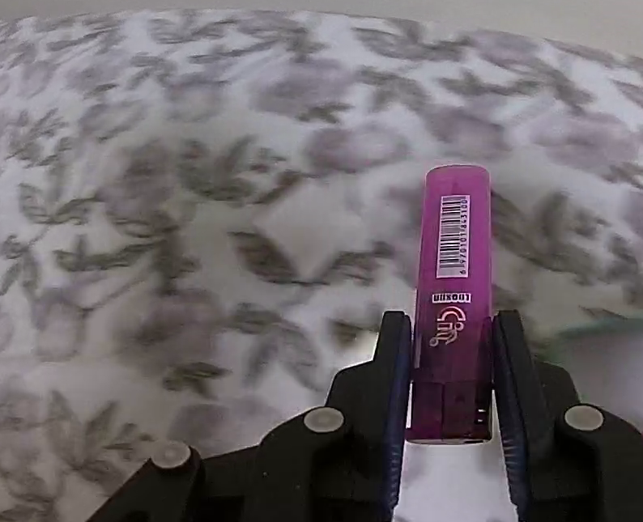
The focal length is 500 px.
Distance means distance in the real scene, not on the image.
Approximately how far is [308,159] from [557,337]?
18.9 cm

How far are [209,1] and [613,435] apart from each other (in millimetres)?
479

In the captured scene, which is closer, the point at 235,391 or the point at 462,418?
the point at 462,418

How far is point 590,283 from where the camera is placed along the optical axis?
0.821 feet

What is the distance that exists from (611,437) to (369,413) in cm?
4.2

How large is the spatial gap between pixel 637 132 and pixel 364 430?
321mm

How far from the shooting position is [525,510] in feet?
0.224

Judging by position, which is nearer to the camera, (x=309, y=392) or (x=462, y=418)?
(x=462, y=418)

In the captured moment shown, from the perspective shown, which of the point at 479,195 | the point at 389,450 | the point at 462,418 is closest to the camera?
the point at 389,450

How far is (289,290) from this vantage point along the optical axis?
280 millimetres

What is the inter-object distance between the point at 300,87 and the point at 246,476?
1.055 ft

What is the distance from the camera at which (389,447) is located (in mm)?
79

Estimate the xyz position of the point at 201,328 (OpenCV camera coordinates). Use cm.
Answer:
(-7.0, 3.9, 27.8)

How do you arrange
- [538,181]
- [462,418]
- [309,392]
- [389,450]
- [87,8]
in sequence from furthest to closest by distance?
[87,8] > [538,181] > [309,392] > [462,418] > [389,450]

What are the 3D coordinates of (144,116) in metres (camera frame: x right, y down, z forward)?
(-0.145, -0.107, 0.368)

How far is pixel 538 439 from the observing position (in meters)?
0.074

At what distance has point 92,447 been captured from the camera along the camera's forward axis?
9.93 inches

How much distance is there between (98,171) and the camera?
1.141 ft

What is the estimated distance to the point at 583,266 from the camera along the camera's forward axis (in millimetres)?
256

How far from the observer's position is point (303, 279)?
0.282 metres

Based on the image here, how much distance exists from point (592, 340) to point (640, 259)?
0.230 ft

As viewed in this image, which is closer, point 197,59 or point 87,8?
point 197,59

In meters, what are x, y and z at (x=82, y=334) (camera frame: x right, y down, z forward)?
(-0.153, 0.049, 0.287)
